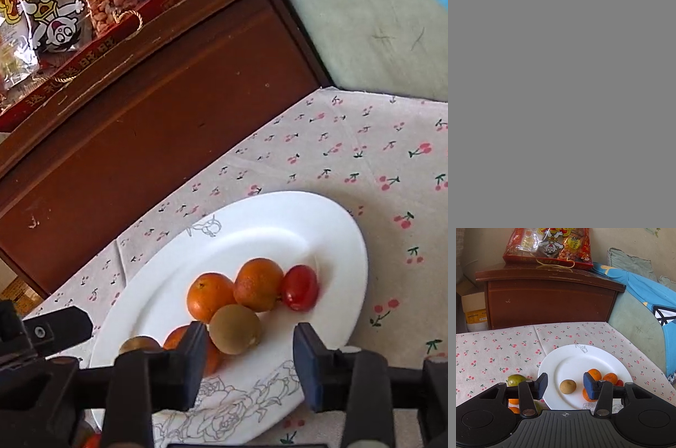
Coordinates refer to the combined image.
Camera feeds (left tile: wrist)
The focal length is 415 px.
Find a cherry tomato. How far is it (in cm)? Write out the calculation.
Position in the image: (300, 286)
Opposite edges: (293, 310), (308, 266)
Span in pixels = sqrt((308 - 293)^2 + (310 - 266)^2) = 46 px
Physical span: about 2.5 cm
Distance = focal length * physical span / span in pixels = 415 * 2.5 / 46 = 22.6 cm
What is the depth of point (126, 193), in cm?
45.8
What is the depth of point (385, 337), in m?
0.185
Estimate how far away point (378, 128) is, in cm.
32.6
